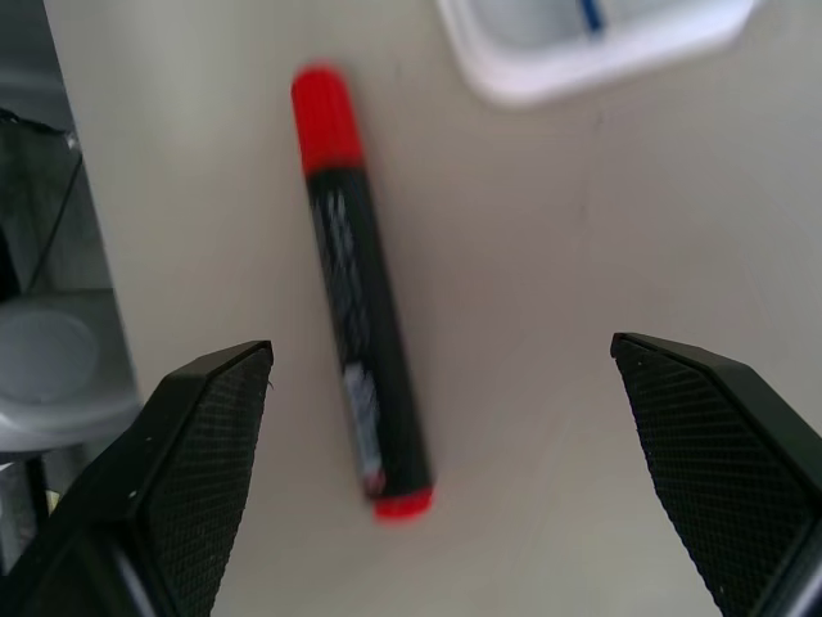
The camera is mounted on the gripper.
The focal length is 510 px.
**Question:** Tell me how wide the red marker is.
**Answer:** Around 2 centimeters.

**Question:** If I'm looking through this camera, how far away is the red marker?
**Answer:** Around 15 centimeters.

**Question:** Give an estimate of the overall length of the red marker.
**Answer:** Around 15 centimeters.

